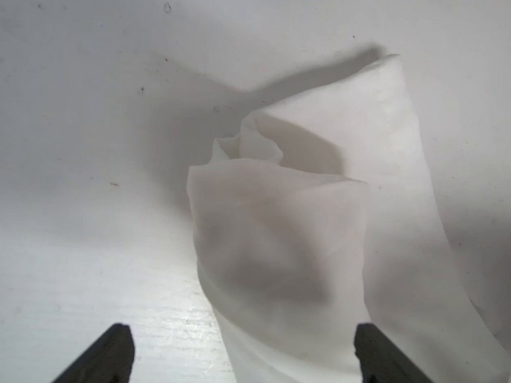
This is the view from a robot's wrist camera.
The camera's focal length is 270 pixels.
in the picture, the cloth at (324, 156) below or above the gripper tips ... above
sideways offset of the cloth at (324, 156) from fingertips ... 2.1 inches to the right
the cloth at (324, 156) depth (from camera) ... 7.3 inches
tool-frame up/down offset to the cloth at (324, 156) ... 0.7 inches up
